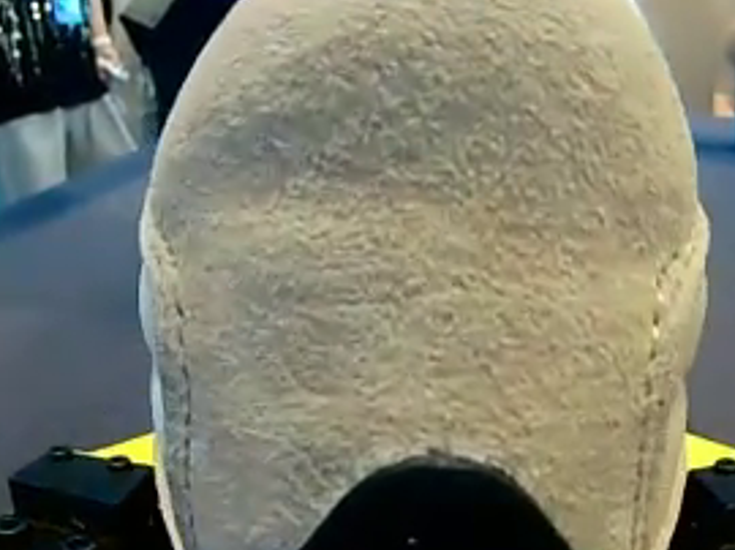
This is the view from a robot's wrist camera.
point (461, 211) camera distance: 5.9 cm
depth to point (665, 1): 155.2 cm
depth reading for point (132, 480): 8.3 cm
